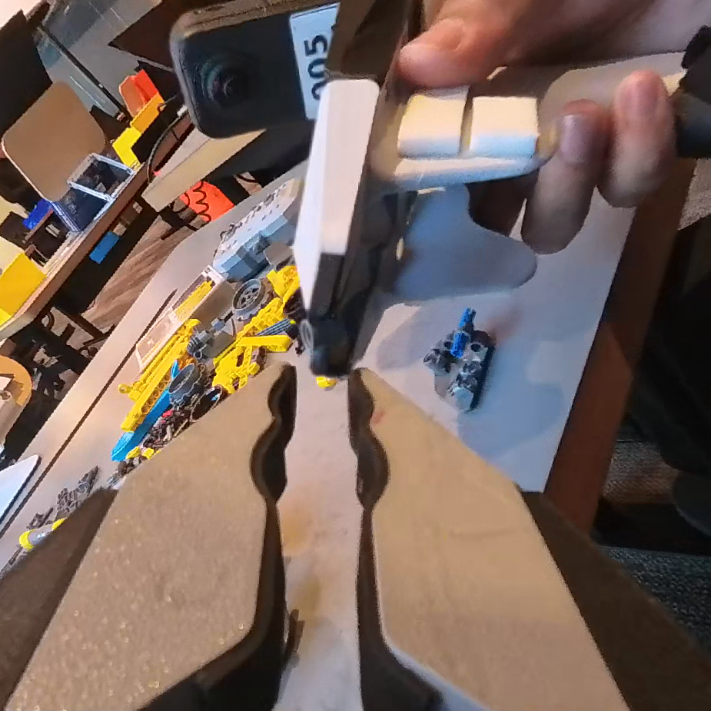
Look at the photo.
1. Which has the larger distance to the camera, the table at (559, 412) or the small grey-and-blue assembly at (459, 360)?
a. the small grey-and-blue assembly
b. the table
a.
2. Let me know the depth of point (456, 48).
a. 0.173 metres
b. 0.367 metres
a.
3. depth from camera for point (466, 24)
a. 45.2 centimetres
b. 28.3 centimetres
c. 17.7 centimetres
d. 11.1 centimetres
c.
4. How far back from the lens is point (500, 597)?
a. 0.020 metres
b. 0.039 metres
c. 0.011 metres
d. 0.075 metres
d.
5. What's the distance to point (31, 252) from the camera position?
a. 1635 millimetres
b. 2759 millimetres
b.
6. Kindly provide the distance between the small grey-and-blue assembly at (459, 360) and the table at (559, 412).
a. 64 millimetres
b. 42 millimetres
a.
